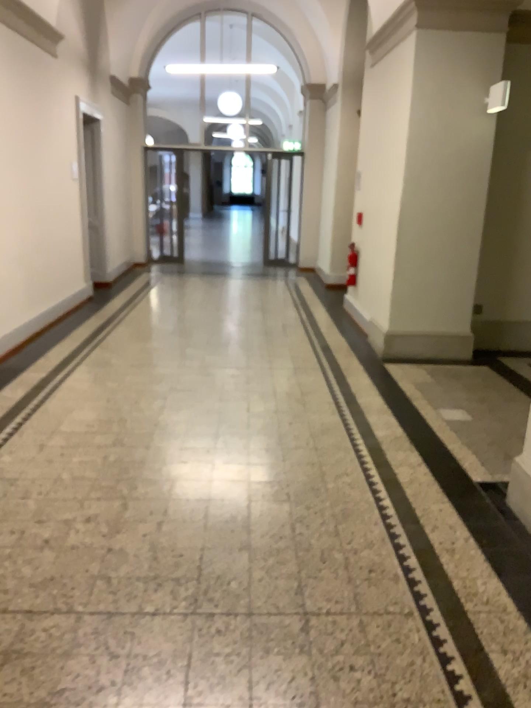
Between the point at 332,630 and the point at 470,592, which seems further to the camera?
the point at 470,592

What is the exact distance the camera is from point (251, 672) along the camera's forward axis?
6.29 feet

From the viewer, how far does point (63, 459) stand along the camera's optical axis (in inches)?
131

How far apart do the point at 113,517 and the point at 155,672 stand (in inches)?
38.1

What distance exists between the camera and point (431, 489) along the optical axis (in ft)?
10.2

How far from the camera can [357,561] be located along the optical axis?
250cm

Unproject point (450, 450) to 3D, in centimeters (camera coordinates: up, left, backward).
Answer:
(-63, -111, -355)

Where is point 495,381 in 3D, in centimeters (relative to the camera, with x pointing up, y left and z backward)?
(-30, -193, -497)

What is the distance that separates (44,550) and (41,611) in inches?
15.2

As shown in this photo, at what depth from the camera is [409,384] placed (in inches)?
189

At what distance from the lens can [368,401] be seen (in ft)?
14.3

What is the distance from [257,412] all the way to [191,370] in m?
1.03

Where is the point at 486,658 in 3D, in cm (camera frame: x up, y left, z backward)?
(-105, -75, -200)

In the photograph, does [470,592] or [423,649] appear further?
[470,592]

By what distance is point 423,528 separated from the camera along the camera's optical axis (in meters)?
2.74

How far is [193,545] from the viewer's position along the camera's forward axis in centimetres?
258

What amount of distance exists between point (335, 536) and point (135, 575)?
2.92 feet

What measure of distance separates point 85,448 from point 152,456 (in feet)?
1.34

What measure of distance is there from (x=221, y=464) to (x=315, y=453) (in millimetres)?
570

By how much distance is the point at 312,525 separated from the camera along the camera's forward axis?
276cm
